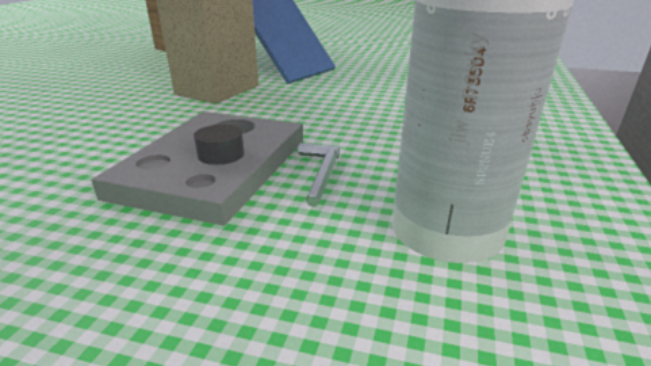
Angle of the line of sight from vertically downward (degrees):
61 degrees
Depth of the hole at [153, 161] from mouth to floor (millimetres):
3mm
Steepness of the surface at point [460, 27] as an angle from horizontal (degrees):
90 degrees
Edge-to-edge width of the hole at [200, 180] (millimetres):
16mm
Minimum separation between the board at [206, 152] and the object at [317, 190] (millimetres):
5mm
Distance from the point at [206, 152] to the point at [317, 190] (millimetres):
68mm
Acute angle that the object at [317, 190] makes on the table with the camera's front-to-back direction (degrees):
11 degrees
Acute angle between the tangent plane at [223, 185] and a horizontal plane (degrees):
0 degrees
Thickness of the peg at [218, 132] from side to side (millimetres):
28mm
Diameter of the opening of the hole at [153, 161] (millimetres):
20mm
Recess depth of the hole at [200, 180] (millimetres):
4mm
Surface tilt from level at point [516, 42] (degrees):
90 degrees
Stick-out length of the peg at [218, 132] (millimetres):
14mm
